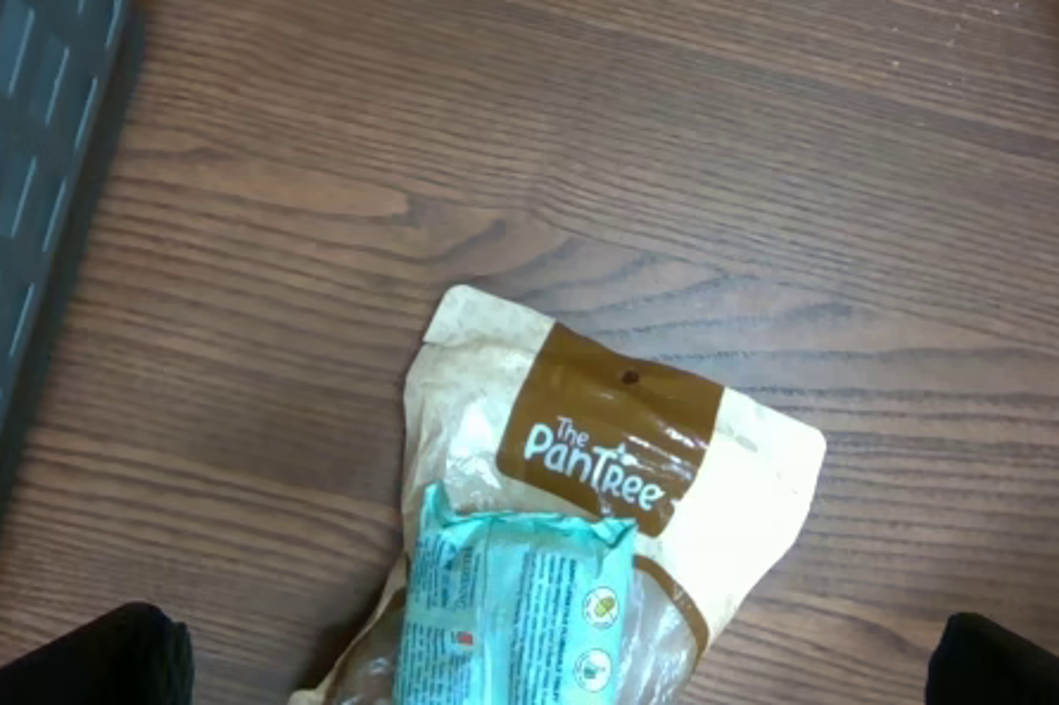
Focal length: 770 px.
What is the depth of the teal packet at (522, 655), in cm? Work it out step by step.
Real size ≈ 6.9 cm
Edges: (403, 642), (618, 667)
Size in pixels = √((618 - 403)² + (667 - 642)²) = 216 px
Depth = focal length × real size / size in pixels = 770 × 6.9 / 216 = 24.6 cm
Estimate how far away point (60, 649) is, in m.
0.08
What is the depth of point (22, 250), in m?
0.24
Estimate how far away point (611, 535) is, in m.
0.25
